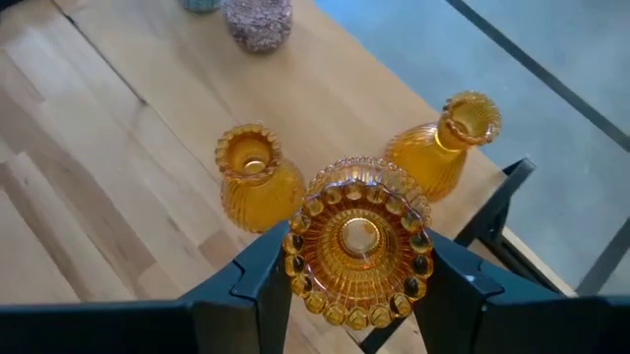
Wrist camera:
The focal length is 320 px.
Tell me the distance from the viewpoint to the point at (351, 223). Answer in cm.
It's about 8.4 centimetres away.

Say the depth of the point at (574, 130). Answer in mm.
Roughly 1447 millimetres from the viewpoint.

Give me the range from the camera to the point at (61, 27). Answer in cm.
Maybe 47.0 centimetres.

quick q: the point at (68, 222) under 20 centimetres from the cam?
nope

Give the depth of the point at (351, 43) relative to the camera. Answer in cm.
Roughly 32.0 centimetres.

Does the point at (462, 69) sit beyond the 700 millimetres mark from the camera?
yep

